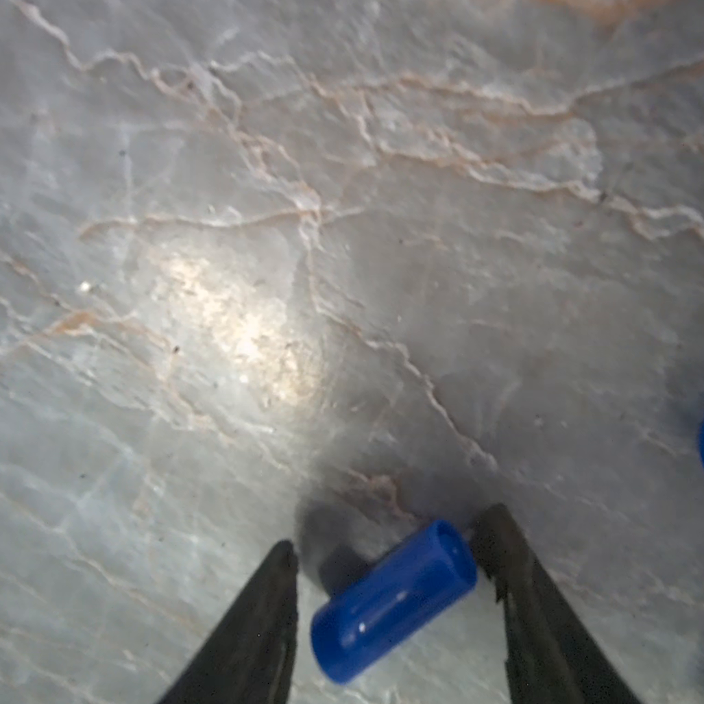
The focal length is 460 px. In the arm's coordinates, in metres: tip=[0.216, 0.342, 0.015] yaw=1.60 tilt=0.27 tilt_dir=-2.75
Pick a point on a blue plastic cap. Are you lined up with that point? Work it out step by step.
Blue plastic cap: pixel (424, 574)
Going straight down, the gripper lands at: (393, 567)
Gap right in the picture ≈ 0.006 m
Gap up in the picture ≈ 0.007 m
Picture right, in the arm's axes = (cos(yaw), sin(yaw)) = (cos(1.60), sin(1.60)) = (-0.029, 1.000)
Picture up, in the arm's axes = (-sin(yaw), cos(yaw)) = (-1.000, -0.029)
Move = gap right × picture right + gap up × picture up = 0.006 × (-0.029, 1.000) + 0.007 × (-1.000, -0.029) = (-0.007, 0.006) m
New position = tip + move = (0.216, 0.342) + (-0.007, 0.006) = (0.209, 0.348) m
Distance to move = √((-0.007)² + 0.006²) = 0.009 m
Lined up (within 0.02 m)? 0.009 < 0.02, so yes
